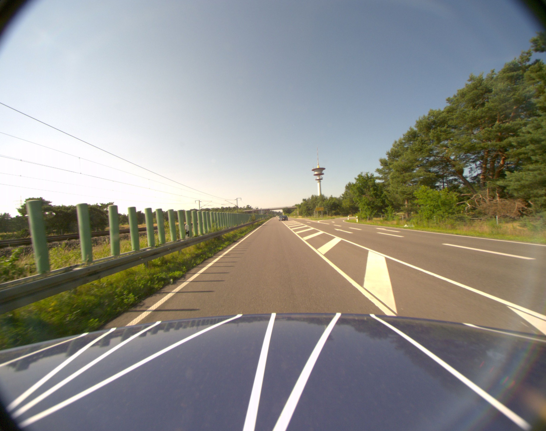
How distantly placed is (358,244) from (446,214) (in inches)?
502

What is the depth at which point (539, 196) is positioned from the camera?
17.1 meters

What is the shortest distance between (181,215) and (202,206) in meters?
63.1

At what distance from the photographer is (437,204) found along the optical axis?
17.5 meters

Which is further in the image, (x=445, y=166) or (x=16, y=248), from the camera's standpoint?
(x=445, y=166)

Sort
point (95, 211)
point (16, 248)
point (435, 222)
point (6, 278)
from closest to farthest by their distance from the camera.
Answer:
point (6, 278) → point (16, 248) → point (435, 222) → point (95, 211)

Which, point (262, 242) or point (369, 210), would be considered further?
point (369, 210)

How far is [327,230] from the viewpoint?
19.5 meters

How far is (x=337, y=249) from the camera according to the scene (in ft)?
29.1

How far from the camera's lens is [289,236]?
48.9ft

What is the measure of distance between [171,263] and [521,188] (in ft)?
63.8

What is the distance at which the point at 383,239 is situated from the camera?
11.6m

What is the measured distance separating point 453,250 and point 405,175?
71.8 feet

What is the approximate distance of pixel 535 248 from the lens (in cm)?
779

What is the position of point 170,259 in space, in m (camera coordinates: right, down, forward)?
(-3.76, 1.52, 6.94)

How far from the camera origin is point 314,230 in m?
18.7

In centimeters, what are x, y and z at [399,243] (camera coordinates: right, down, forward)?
(659, 135, 1007)

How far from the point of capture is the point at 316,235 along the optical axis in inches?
604

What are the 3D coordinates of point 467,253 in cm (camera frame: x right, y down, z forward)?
(748, 136, 740)

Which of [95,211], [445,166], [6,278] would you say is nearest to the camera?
[6,278]

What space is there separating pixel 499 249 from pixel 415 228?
35.8 feet

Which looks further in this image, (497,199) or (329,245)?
(497,199)

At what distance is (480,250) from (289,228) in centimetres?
1643
